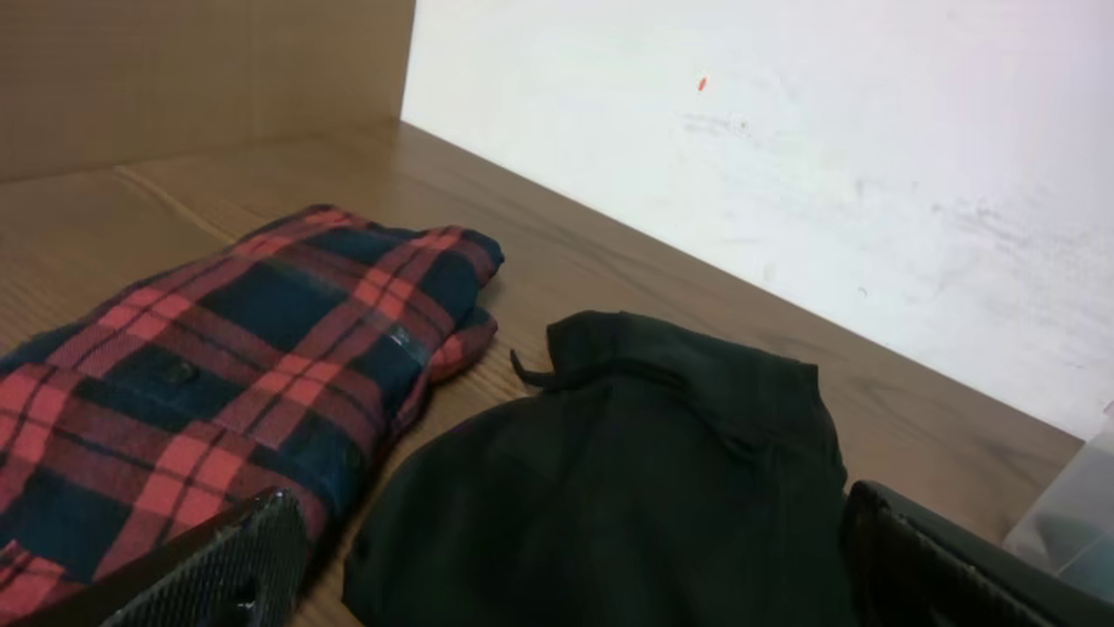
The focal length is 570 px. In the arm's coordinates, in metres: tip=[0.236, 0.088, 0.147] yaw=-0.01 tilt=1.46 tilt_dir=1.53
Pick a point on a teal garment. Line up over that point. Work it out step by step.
Teal garment: at (629, 502)
Spot straight below the gripper: below the picture
Offset right in the picture ≈ 0.067 m
Offset up in the picture ≈ 0.104 m
Picture right, in the arm's axes = (cos(yaw), sin(yaw)) = (cos(-0.01), sin(-0.01)) = (1.000, -0.010)
Picture up, in the arm's axes = (-sin(yaw), cos(yaw)) = (0.010, 1.000)
Move = offset right × picture right + offset up × picture up = 0.067 × (1.000, -0.010) + 0.104 × (0.010, 1.000) = (0.068, 0.103) m
New position = tip + move = (0.236, 0.088) + (0.068, 0.103) = (0.304, 0.191) m
Length of the move = √(0.068² + 0.103²) = 0.123 m
Already lined up (within 0.02 m)? 0.123 ≥ 0.02, so no
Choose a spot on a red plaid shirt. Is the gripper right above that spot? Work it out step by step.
Red plaid shirt: at (234, 384)
Spot straight below the gripper: below the picture
Offset right in the picture ≈ -0.110 m
Offset up in the picture ≈ 0.122 m
Picture right, in the arm's axes = (cos(yaw), sin(yaw)) = (cos(-0.01), sin(-0.01)) = (1.000, -0.010)
Picture up, in the arm's axes = (-sin(yaw), cos(yaw)) = (0.010, 1.000)
Move = offset right × picture right + offset up × picture up = -0.110 × (1.000, -0.010) + 0.122 × (0.010, 1.000) = (-0.109, 0.123) m
New position = tip + move = (0.236, 0.088) + (-0.109, 0.123) = (0.127, 0.211) m
Length of the move = √((-0.109)² + 0.123²) = 0.164 m
Lined up (within 0.02 m)? 0.164 ≥ 0.02, so no
